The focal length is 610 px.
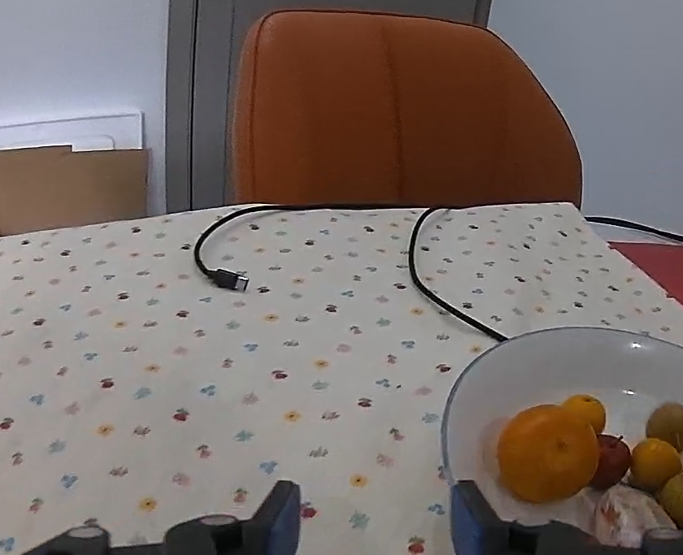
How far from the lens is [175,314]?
0.35 meters

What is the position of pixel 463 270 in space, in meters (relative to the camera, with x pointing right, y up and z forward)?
(0.087, 0.006, 0.429)

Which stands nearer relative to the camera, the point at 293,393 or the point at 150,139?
the point at 293,393

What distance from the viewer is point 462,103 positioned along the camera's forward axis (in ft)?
2.29

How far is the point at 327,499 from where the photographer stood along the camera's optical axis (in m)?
0.24

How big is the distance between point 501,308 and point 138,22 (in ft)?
4.64

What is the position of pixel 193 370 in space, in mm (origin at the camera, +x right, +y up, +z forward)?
(-77, -47, 303)

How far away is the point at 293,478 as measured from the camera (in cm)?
24.5

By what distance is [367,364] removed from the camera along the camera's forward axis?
12.68 inches

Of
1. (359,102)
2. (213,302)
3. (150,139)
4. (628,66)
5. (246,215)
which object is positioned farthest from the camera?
(150,139)

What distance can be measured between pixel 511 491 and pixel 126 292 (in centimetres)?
26.0

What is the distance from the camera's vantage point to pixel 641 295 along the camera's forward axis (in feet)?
1.42

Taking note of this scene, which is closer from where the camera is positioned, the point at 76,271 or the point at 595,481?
the point at 595,481

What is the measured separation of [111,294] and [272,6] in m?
1.35

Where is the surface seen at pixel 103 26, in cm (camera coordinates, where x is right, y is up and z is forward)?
(-62.3, 67.0, 140.9)

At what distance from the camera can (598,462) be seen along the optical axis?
22.7 centimetres

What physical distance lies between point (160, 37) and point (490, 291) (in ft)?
4.54

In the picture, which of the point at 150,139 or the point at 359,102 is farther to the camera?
the point at 150,139

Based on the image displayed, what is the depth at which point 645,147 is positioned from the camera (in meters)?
1.11

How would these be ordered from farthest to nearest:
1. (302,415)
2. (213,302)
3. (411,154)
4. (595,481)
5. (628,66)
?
(628,66) > (411,154) > (213,302) > (302,415) > (595,481)

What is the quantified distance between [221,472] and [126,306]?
148 mm

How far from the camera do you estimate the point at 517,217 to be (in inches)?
20.78

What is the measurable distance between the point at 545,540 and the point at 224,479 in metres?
0.18
